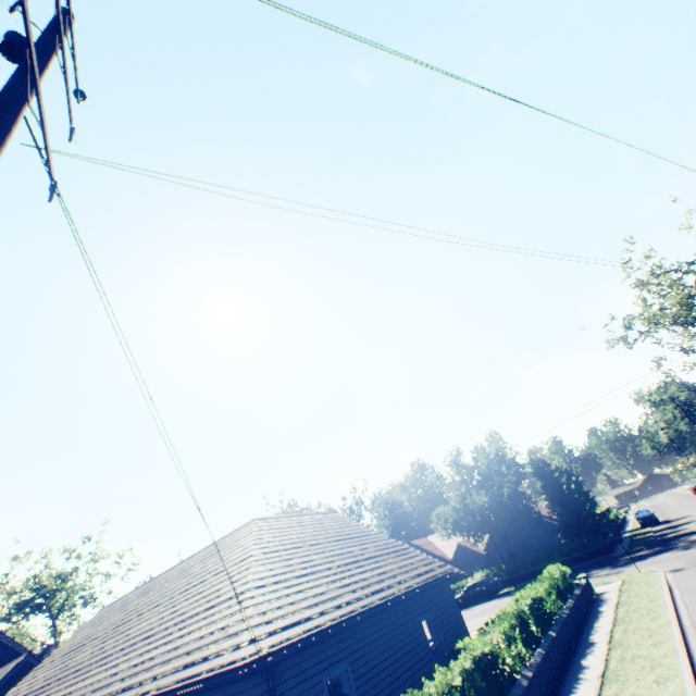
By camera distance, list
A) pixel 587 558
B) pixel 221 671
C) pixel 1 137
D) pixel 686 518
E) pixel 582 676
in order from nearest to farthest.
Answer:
1. pixel 1 137
2. pixel 221 671
3. pixel 582 676
4. pixel 587 558
5. pixel 686 518

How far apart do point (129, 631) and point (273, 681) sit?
33.7 ft

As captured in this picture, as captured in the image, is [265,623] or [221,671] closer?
[221,671]

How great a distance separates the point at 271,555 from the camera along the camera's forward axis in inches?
476

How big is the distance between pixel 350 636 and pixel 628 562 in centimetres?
2501

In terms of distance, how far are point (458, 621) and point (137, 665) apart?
36.3 feet

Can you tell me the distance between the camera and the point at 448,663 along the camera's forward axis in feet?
31.2

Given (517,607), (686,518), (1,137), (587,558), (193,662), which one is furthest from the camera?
(686,518)

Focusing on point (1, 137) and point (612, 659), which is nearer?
point (1, 137)

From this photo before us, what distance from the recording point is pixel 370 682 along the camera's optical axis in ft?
30.1

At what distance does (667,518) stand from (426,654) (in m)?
47.2

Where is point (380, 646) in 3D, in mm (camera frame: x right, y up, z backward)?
(927, -8625, -10055)

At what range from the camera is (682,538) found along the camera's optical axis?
24969 mm

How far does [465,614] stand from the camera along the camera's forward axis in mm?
28016

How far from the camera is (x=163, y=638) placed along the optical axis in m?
10.7

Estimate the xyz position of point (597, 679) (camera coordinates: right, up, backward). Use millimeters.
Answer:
(6830, -9062, -9523)

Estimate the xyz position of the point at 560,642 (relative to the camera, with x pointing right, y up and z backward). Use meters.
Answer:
(7.37, -10.20, -12.07)

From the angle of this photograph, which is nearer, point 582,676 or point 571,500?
point 582,676

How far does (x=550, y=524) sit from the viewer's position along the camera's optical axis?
4097 cm

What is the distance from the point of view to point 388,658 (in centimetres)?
1005

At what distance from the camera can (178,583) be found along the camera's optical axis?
48.2ft

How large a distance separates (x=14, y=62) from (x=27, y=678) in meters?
28.8

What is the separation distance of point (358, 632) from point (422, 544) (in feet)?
155
